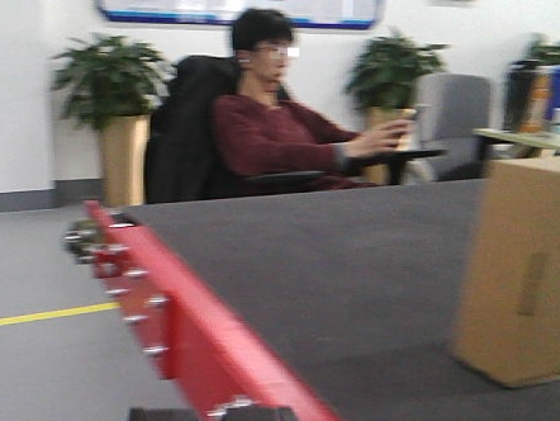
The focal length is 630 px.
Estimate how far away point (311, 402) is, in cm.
48.9
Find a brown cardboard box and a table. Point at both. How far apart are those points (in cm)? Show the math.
Brown cardboard box: pixel (545, 266), depth ≈ 47.4 cm
Table: pixel (222, 362), depth ≈ 56.6 cm
Difference in the image plane ≈ 25.4 cm
Depth difference = 56.6 - 47.4 = 9.2 cm
Distance = √(difference in the image plane² + depth difference²) = √(25.4² + 9.2²) = 27.0 cm
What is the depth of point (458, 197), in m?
1.067
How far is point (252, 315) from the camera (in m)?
0.644
